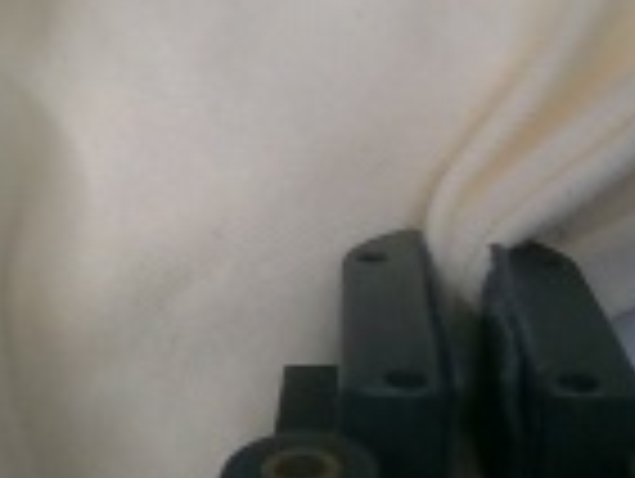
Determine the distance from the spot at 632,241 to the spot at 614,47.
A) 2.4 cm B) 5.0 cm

A

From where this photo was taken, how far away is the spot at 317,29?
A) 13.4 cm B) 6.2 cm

A

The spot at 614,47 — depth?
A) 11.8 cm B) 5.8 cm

A

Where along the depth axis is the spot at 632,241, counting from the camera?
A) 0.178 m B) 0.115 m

B

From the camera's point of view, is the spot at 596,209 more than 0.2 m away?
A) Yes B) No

B

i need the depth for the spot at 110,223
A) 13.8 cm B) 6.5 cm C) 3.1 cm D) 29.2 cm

A

